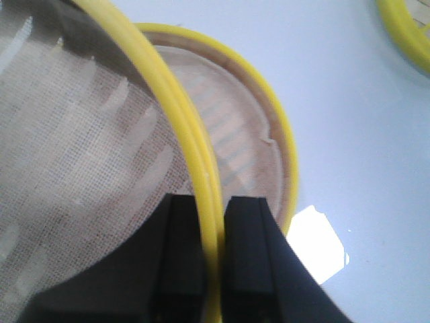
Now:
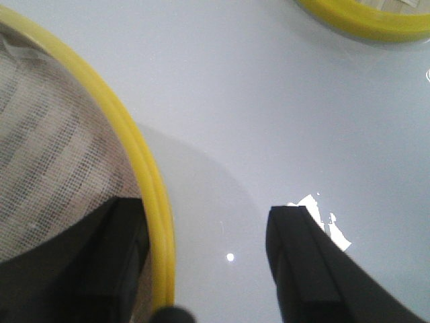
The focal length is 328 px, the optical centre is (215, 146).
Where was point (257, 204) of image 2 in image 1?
[342, 192]
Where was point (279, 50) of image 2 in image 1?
[373, 74]
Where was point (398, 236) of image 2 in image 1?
out of view
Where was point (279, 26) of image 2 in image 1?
[375, 55]
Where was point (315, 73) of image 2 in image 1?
[398, 97]
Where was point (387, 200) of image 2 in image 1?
out of view
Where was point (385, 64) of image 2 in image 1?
out of view
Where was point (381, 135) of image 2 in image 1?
out of view
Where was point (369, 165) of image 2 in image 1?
out of view
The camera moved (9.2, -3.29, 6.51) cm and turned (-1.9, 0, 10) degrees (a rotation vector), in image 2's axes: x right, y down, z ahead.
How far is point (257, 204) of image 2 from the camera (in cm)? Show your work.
In image 1: (342, 192)
Lens distortion: small
With the camera's turn undone = (342, 192) rotated by (1.9, 0, -10) degrees = (347, 158)
Shift in x = 347 − 257 = 90 px
Pixels from centre = 347 − 215 = 132 px
Depth = (focal length × move right − pixels from centre × move ahead) ÷ shift = (328 × 9.2 − 132 × 6.51) ÷ 90 = (3017.6 − 859.32) ÷ 90 = 2158.28 ÷ 90 = 24.0 cm
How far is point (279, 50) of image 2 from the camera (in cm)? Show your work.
In image 1: (373, 74)
Lens distortion: small
With the camera's turn undone = (373, 74) rotated by (1.9, 0, -10) degrees = (358, 36)
Shift in x = 358 − 279 = 79 px
Pixels from centre = 358 − 215 = 143 px
Depth = (focal length × move right − pixels from centre × move ahead) ÷ shift = (328 × 9.2 − 143 × 6.51) ÷ 79 = (3017.6 − 930.93) ÷ 79 = 2086.67 ÷ 79 = 26.4 cm
